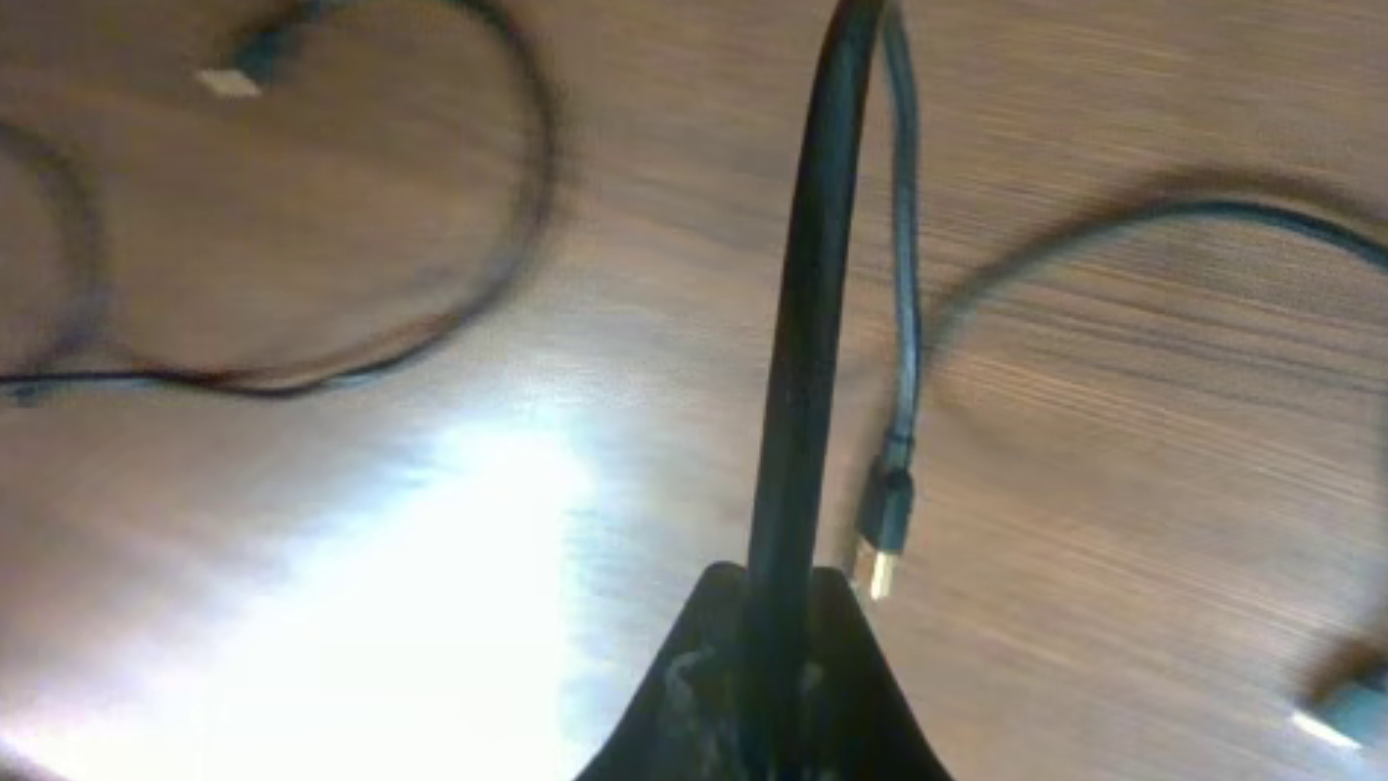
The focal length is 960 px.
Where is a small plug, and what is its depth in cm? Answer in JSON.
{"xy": [1348, 714], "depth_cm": 29.4}
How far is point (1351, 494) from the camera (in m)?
0.283
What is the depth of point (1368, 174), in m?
0.267
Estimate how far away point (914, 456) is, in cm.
32.4
